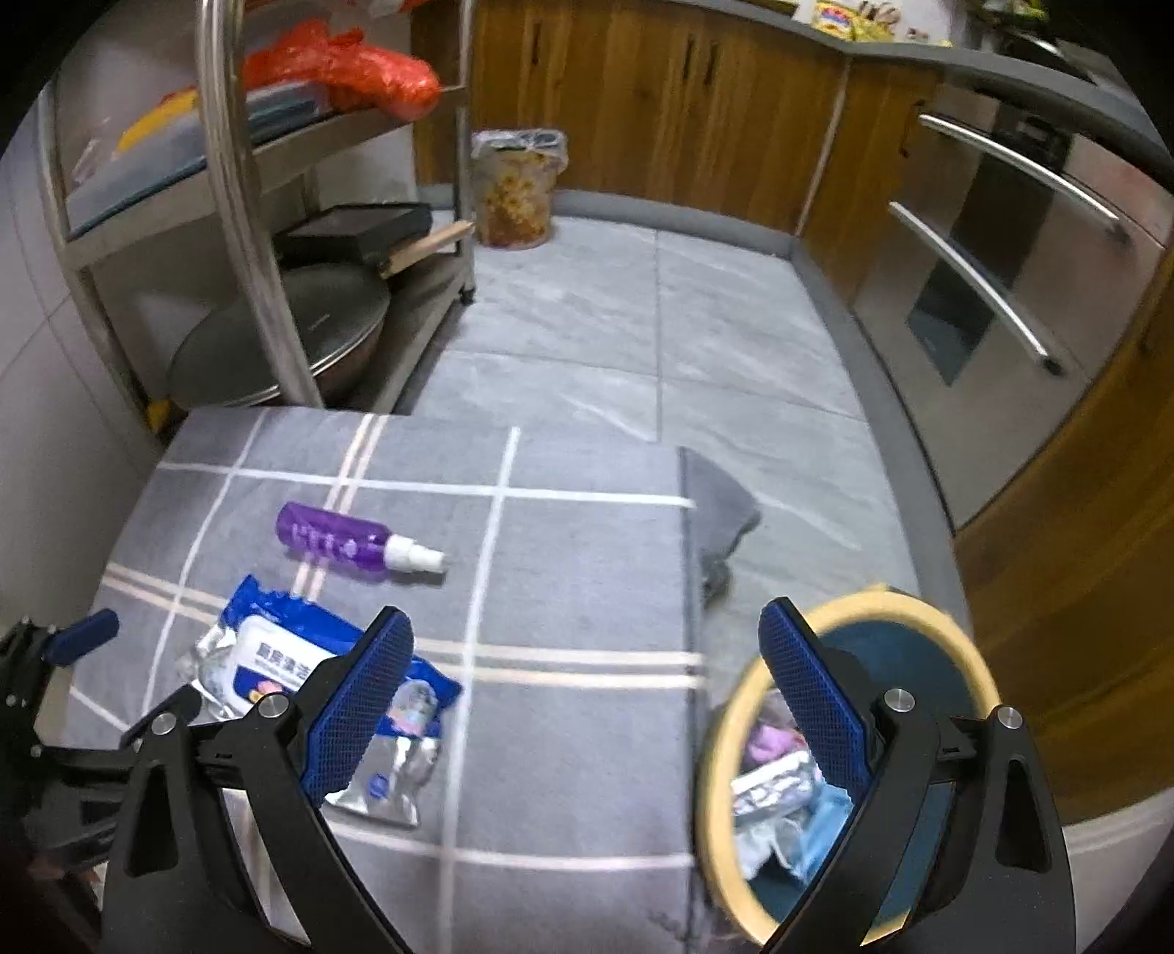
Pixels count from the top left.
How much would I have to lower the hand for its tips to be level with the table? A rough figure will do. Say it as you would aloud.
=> fourteen centimetres
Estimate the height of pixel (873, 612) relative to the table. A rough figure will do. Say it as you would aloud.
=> three centimetres
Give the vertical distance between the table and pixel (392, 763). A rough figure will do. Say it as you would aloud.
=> two centimetres
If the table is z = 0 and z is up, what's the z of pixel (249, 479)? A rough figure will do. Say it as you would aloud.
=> zero centimetres
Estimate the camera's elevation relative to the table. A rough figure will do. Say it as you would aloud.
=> twenty-seven centimetres
